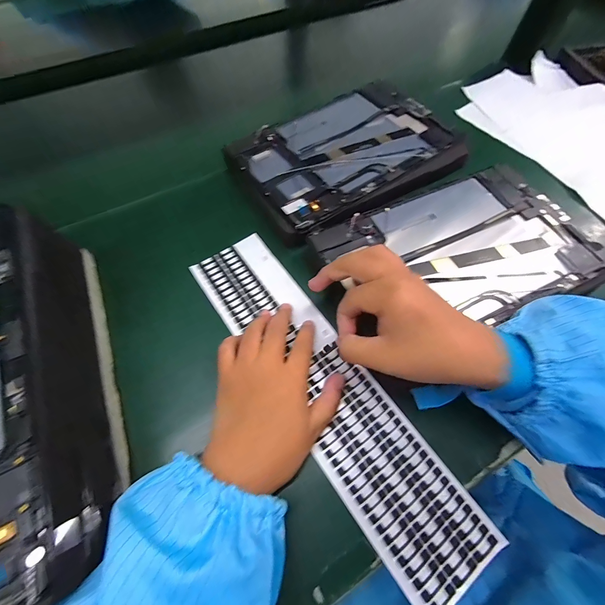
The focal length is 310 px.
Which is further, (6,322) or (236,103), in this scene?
(236,103)

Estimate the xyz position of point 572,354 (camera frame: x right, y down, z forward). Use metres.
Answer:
(0.155, 0.030, 0.178)

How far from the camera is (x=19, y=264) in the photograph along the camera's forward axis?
202 millimetres

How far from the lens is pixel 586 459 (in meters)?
0.19

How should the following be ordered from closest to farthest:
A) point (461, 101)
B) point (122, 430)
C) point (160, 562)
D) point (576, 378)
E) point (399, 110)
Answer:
point (160, 562) < point (576, 378) < point (122, 430) < point (399, 110) < point (461, 101)

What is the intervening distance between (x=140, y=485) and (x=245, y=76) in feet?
3.03

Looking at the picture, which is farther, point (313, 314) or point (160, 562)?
point (313, 314)

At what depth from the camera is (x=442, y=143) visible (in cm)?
35.3

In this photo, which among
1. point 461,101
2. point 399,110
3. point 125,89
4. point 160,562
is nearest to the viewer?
point 160,562

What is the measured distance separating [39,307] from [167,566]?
0.548ft

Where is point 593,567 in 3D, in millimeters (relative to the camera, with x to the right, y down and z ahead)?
(178, 162, 188)

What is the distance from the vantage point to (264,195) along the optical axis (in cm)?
31.6

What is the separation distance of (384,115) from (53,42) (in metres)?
0.81

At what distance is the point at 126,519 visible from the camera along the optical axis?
15.9cm

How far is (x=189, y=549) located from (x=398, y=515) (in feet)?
0.45

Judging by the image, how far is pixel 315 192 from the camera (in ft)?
1.02

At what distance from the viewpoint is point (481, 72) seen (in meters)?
0.49

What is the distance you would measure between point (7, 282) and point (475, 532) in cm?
34.4

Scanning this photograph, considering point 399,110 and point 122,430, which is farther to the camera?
point 399,110

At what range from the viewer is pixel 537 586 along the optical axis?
19.7cm

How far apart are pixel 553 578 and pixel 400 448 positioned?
4.50 inches

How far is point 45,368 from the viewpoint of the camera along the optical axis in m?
0.18

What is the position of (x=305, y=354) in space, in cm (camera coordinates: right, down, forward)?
(0.2, 4.0, 23.8)
